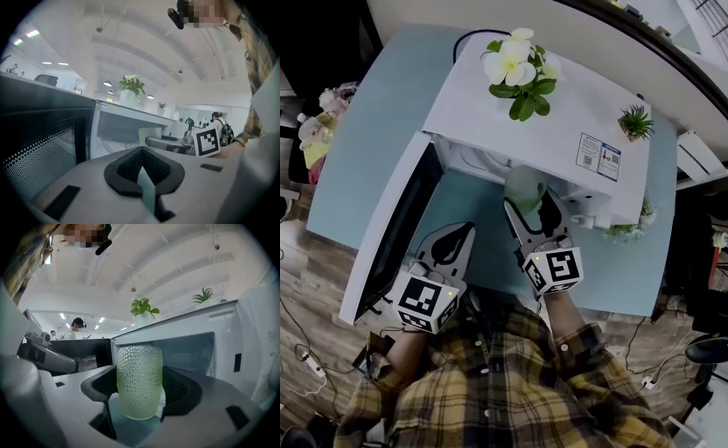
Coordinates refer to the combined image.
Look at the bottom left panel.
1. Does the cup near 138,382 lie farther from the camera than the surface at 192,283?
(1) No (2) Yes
1
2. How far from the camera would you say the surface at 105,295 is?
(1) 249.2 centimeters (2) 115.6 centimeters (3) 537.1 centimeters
1
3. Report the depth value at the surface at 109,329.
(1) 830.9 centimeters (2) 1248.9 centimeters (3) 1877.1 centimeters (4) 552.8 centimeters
4
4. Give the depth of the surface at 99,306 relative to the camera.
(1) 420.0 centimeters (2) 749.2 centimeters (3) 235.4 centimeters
3
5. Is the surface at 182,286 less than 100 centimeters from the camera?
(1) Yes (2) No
2
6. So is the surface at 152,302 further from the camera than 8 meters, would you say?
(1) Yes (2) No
2
